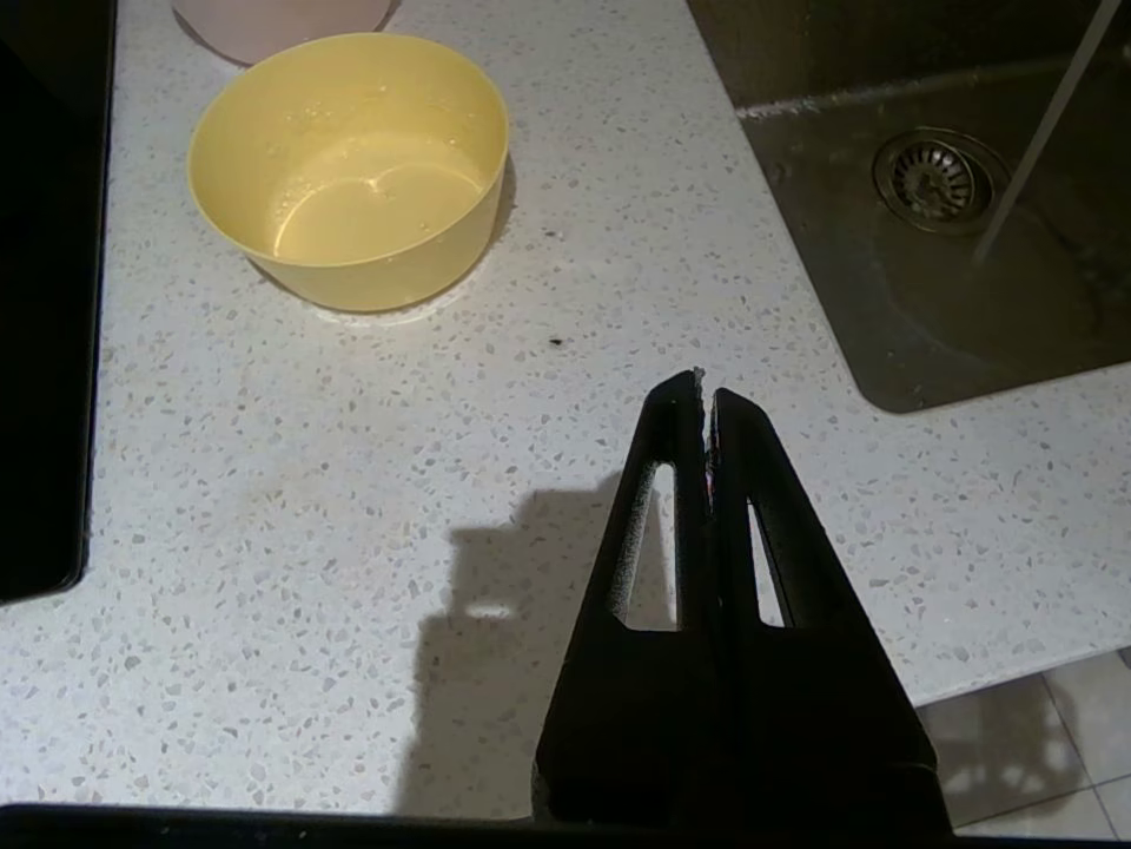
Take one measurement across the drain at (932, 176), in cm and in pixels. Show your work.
Physical size: about 10.1 cm
Edge pixels: (879, 149), (989, 205)
Size in pixels = sqrt((989 - 879)^2 + (205 - 149)^2) = 123 px
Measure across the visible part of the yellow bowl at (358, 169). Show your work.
Physical size: about 12.8 cm
Edge pixels: (192, 138), (499, 196)
Size in pixels = sqrt((499 - 192)^2 + (196 - 138)^2) = 312 px
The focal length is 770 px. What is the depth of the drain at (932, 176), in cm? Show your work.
Distance = focal length * physical size / size in pixels = 770 * 10.1 / 123 = 63.2 cm
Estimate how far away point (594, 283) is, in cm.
33.8
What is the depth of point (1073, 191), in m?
0.625
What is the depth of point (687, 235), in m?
0.349
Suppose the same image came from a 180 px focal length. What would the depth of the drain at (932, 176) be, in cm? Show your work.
Distance = focal length * physical size / size in pixels = 180 * 10.1 / 123 = 14.8 cm
